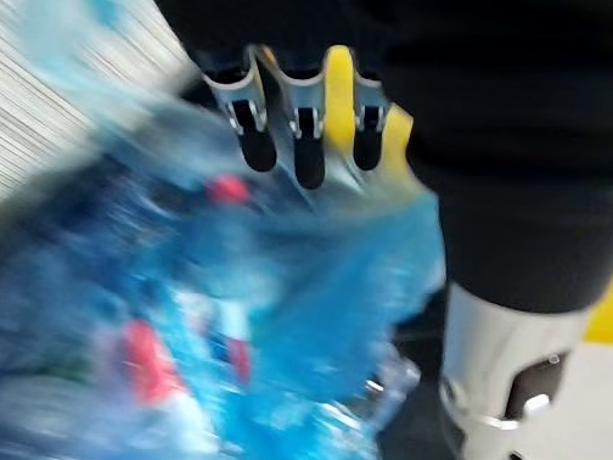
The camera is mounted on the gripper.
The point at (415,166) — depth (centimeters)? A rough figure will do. 6
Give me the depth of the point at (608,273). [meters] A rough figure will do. 0.06
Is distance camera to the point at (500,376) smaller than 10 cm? Yes
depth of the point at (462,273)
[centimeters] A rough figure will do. 7
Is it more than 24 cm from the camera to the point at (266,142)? No
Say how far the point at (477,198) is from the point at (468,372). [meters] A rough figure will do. 0.05
